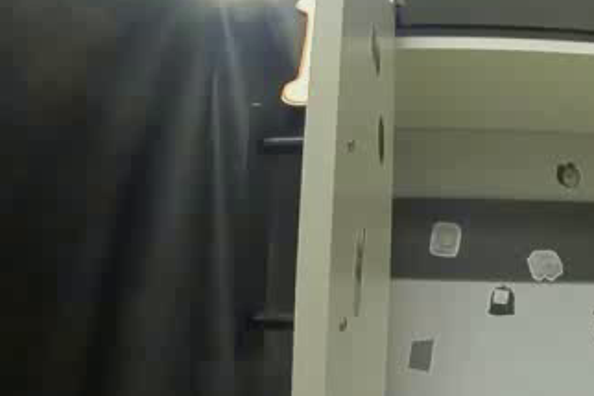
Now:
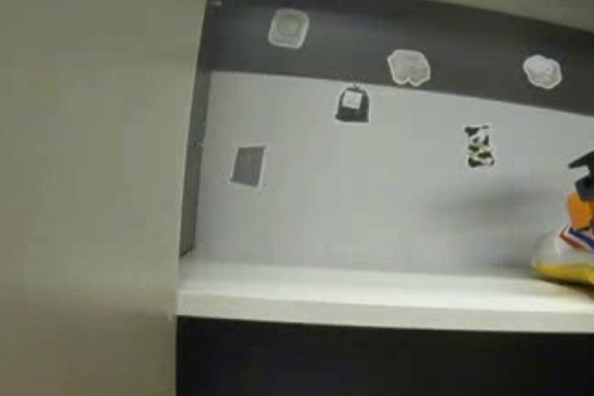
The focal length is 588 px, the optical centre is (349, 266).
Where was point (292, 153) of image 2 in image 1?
[456, 344]
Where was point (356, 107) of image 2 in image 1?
[505, 303]
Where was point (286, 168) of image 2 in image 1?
[452, 356]
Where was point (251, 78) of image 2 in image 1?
[419, 283]
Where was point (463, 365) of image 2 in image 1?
out of view
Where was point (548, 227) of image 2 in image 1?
out of view
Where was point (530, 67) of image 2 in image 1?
out of view
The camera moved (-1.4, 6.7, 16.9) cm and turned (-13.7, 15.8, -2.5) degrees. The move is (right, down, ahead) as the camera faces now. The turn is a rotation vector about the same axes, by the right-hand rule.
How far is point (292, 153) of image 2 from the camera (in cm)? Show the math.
Same point in image 1: (456, 344)
Lens distortion: too large to triangulate
Depth ≈ 64.4 cm
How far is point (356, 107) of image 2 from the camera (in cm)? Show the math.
Same point in image 1: (505, 303)
Lens distortion: too large to triangulate
Depth ≈ 64.5 cm
